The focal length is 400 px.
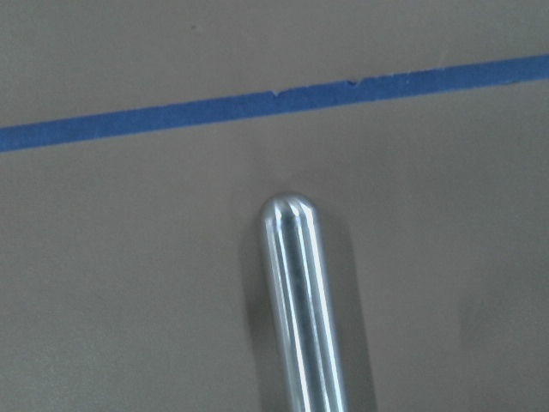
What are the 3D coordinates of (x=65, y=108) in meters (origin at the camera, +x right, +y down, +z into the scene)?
(-0.086, -0.041, 0.163)

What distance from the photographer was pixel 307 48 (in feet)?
0.529

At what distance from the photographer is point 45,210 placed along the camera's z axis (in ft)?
0.548

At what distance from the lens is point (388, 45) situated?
161 mm

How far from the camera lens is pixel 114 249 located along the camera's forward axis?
169mm

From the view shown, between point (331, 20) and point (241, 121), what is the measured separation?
2.13 inches

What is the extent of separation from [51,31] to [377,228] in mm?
156

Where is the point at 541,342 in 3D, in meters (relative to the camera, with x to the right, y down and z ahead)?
(0.118, 0.059, 0.176)

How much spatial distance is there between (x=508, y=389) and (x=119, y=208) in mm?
188

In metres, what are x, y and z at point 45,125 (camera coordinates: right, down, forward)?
(-0.094, -0.034, 0.163)

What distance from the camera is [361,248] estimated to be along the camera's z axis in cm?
17.0

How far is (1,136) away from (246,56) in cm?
10.6

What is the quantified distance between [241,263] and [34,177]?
0.306 ft

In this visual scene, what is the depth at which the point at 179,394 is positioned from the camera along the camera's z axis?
0.177 m

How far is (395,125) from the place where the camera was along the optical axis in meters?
0.165

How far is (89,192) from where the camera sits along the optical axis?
0.167 metres

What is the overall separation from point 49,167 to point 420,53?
160 millimetres

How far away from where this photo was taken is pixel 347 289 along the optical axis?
6.78 inches
